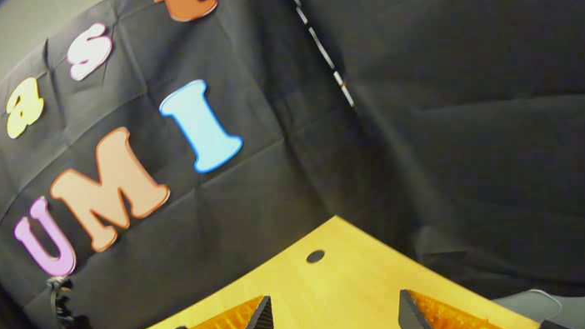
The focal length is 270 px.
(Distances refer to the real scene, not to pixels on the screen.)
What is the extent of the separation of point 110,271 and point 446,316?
973 millimetres

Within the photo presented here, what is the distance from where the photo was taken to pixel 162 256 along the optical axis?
79.3cm

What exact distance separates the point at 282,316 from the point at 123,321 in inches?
25.34

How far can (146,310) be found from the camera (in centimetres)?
72.0

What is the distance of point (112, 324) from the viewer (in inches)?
24.97

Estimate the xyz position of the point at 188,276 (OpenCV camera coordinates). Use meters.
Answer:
(-0.369, 0.416, 0.821)

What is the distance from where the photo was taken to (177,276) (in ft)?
2.640

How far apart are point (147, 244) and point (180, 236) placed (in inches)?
4.86

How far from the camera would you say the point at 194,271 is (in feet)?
2.736

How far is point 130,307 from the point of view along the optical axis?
2.282 feet

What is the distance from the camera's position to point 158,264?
782 mm

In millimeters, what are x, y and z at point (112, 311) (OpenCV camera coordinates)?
(-652, 524, 660)

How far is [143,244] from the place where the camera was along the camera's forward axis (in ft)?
2.532

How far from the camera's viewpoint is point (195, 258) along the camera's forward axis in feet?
2.758

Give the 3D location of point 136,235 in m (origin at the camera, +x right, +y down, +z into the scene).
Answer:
(-0.520, 0.235, 0.766)
